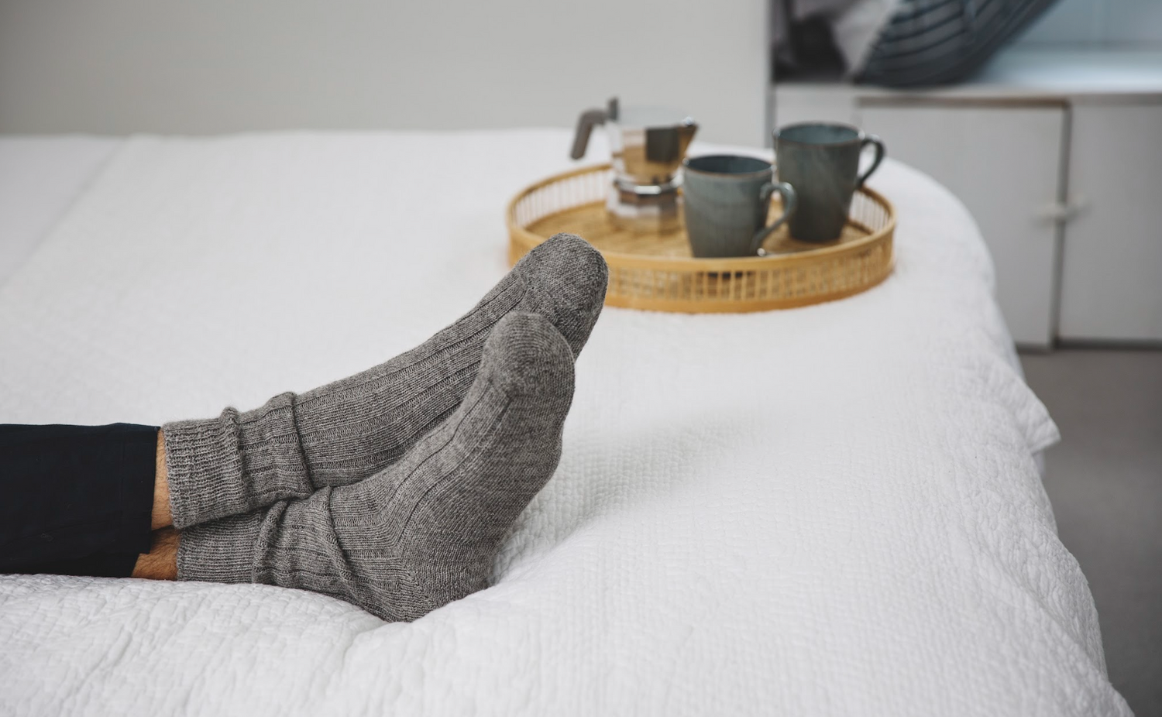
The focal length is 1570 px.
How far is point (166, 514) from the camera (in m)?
1.163
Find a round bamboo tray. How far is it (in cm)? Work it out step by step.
Pixel: (692, 276)
Edge pixels: (510, 230), (890, 272)
Apparent span = sqrt((890 - 510)^2 + (272 - 230)^2) = 382 px
Physical span: about 37.1 cm
Depth = focal length * physical span / apparent span = 1570 * 37.1 / 382 = 152.5 cm
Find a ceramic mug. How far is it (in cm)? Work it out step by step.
Pixel: (730, 204)
Edge pixels: (685, 224), (789, 185)
Apparent span = sqrt((789 - 685)^2 + (224 - 185)^2) = 111 px
Physical span: about 10.8 cm
Depth = focal length * physical span / apparent span = 1570 * 10.8 / 111 = 152.8 cm
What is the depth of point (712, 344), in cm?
142.7
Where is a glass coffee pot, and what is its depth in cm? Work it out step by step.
Pixel: (641, 159)
Edge pixels: (616, 97), (662, 225)
Apparent span = sqrt((662 - 616)^2 + (225 - 97)^2) = 136 px
Physical span: about 14.7 cm
Depth = focal length * physical span / apparent span = 1570 * 14.7 / 136 = 169.7 cm
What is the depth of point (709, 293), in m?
1.517
